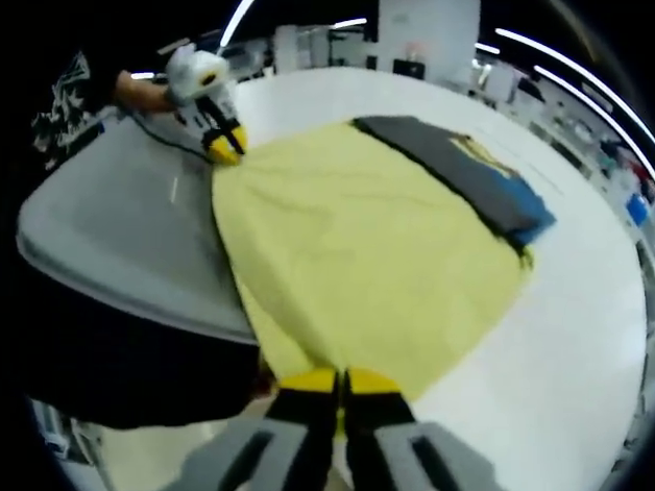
As seen in the photo, which lies farther from the camera: the point at (360, 368) or the yellow garment at (359, 246)?
the yellow garment at (359, 246)
Between the point at (347, 345) and the point at (355, 209), which is further from where the shot was taken?
the point at (355, 209)
is the point at (415, 274) behind the point at (232, 109) depth-wise
no
Let me check the distance from the yellow garment at (359, 246) to the point at (347, 345).
7.6 cm
Depth-wise, which is further back, the point at (375, 301) or the point at (347, 196)?
the point at (347, 196)
